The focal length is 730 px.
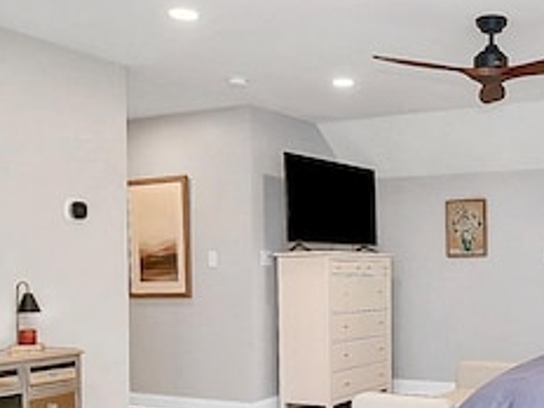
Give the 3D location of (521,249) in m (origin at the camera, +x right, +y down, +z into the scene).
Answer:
(2.23, 0.39, 6.21)

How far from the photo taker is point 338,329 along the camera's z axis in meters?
5.85

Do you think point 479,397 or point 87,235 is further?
point 87,235

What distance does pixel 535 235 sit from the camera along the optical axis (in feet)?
20.2

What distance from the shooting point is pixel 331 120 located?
6648mm

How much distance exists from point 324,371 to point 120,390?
161 cm

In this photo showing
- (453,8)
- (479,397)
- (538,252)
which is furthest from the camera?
(538,252)

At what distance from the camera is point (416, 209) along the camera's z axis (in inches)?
271

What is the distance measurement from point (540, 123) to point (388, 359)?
2.49m

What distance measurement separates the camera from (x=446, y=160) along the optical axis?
655 cm

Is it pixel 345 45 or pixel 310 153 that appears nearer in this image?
pixel 345 45

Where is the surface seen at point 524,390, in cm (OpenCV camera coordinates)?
(100, 75, 273)

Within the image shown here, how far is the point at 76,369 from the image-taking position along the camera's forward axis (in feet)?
13.6

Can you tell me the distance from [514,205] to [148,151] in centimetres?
320

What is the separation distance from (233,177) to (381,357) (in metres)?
2.01

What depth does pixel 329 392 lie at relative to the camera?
5717 mm

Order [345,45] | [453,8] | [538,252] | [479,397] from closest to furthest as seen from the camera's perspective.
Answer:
[479,397], [453,8], [345,45], [538,252]

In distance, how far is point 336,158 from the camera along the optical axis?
23.1ft

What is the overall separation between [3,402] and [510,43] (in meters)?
3.40

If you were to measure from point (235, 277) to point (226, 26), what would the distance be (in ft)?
7.90

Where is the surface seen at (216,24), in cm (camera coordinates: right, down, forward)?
(-25, -95, 422)

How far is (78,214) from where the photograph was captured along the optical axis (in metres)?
4.74
